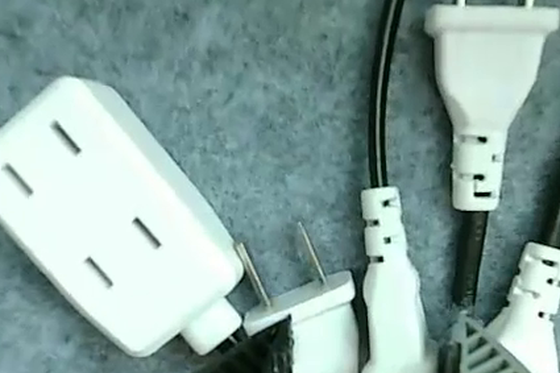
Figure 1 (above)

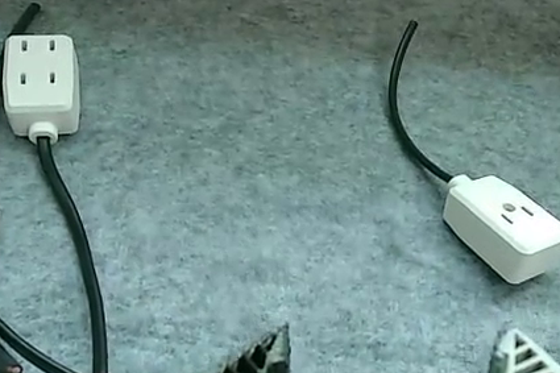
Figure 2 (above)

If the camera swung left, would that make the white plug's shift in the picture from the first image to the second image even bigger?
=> yes
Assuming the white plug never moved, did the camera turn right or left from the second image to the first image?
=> right
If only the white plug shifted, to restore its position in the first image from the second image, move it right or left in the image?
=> left
